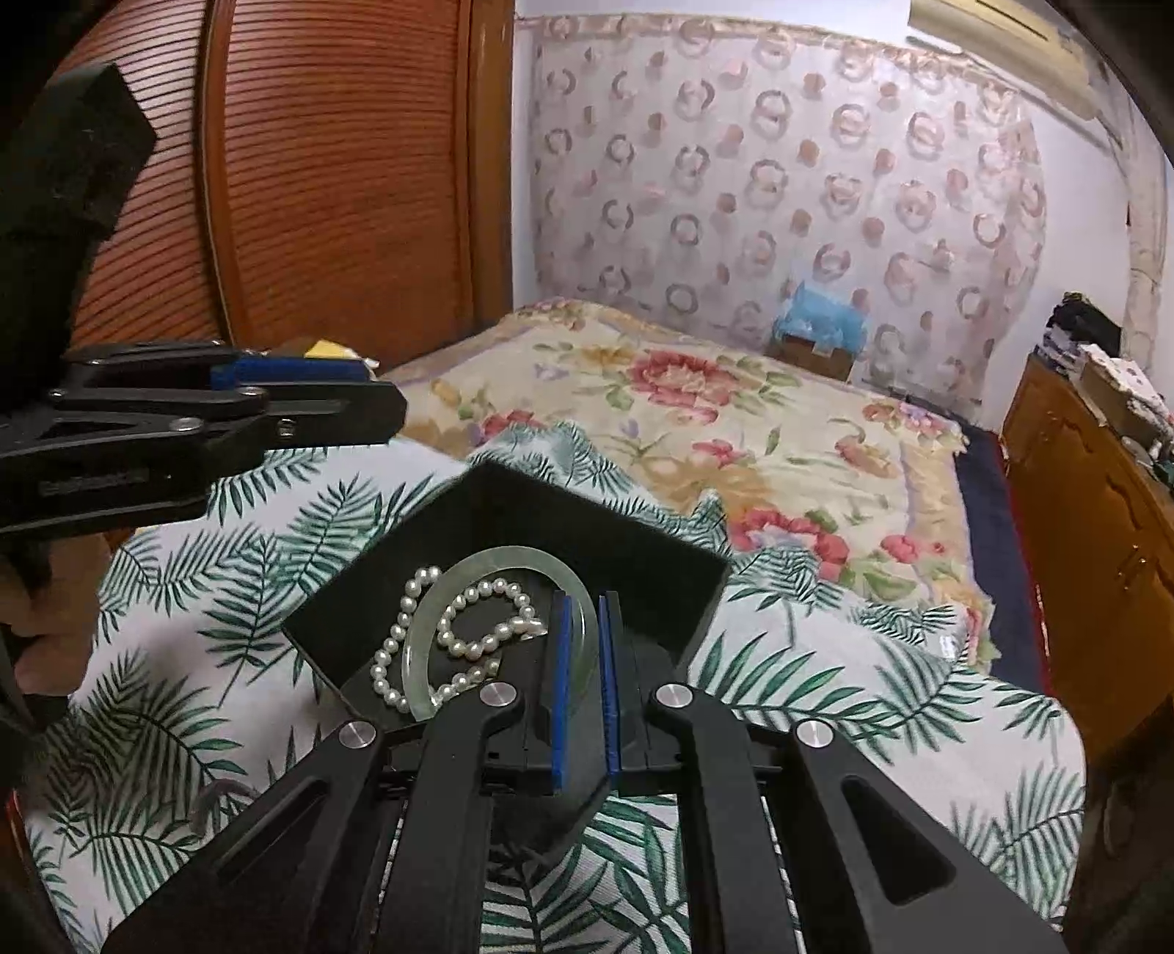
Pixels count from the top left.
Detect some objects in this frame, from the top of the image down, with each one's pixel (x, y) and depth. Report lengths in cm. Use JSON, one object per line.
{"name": "blue plastic bag", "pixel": [811, 315], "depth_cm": 157.2}
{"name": "cardboard box", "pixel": [837, 364], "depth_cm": 147.3}
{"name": "floral bedspread", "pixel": [864, 481], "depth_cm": 76.6}
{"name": "black box", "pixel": [669, 588], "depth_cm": 18.6}

